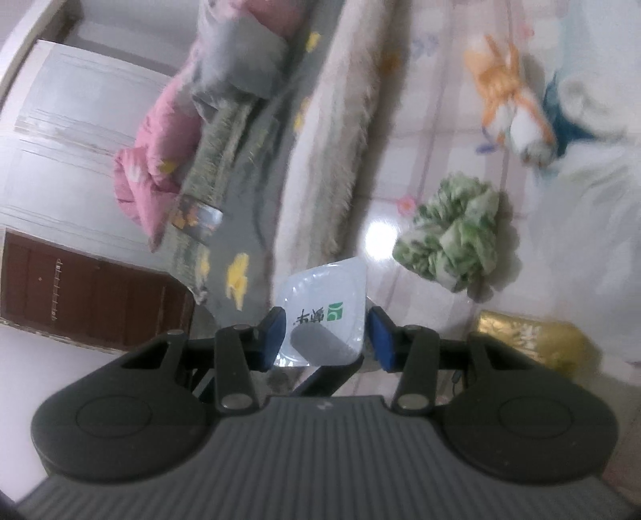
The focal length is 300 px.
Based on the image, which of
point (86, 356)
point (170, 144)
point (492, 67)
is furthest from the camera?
point (86, 356)

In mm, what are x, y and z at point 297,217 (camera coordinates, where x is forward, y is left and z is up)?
(302, 32, 32)

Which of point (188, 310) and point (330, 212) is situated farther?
point (188, 310)

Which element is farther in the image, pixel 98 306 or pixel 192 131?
pixel 98 306

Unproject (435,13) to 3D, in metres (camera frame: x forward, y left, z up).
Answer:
(0.278, -0.139, 0.306)

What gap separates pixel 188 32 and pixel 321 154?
12.212 ft

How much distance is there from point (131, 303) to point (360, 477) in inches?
121.94

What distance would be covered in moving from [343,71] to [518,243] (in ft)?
0.831

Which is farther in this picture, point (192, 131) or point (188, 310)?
point (188, 310)

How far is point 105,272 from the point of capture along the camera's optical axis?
225.2 cm

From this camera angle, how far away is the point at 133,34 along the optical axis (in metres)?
2.373

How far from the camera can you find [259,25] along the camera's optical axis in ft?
1.706

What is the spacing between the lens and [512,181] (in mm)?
192

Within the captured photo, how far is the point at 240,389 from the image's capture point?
0.200ft

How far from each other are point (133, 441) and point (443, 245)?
19.5 centimetres

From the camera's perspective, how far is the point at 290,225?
30.6 cm

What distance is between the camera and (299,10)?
0.564 m

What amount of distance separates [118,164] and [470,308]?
1396 millimetres

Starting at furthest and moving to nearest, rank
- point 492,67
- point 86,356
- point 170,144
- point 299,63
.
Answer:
point 86,356 → point 170,144 → point 299,63 → point 492,67

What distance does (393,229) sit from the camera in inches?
10.90

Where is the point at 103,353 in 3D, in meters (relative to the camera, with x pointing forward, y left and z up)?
(2.281, 2.301, -1.065)

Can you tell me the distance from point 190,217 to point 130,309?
250.3cm

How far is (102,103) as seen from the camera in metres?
2.075
